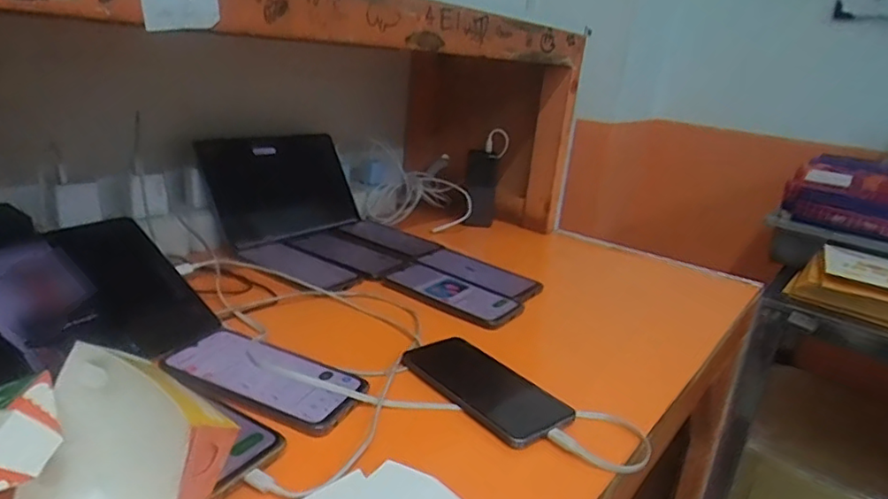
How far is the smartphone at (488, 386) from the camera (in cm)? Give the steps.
Edges: (409, 350), (546, 436)
Physical size across the line of sight ≈ 14.8 cm
Apparent size = √((546 − 409)² + (436 − 350)²) = 162 px
Focal length ≈ 580 px
Depth = focal length × physical size ÷ apparent size = 580 × 14.8 ÷ 162 = 53.0 cm
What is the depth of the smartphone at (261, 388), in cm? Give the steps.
Edges: (179, 350), (347, 412)
Physical size across the line of sight ≈ 15.7 cm
Apparent size = √((347 − 179)² + (412 − 350)²) = 179 px
Depth = focal length × physical size ÷ apparent size = 580 × 15.7 ÷ 179 = 50.9 cm
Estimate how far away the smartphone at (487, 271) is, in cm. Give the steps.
Edges: (426, 255), (535, 295)
Physical size across the line of sight ≈ 16.3 cm
Apparent size = √((535 − 426)² + (295 − 255)²) = 116 px
Depth = focal length × physical size ÷ apparent size = 580 × 16.3 ÷ 116 = 81.5 cm
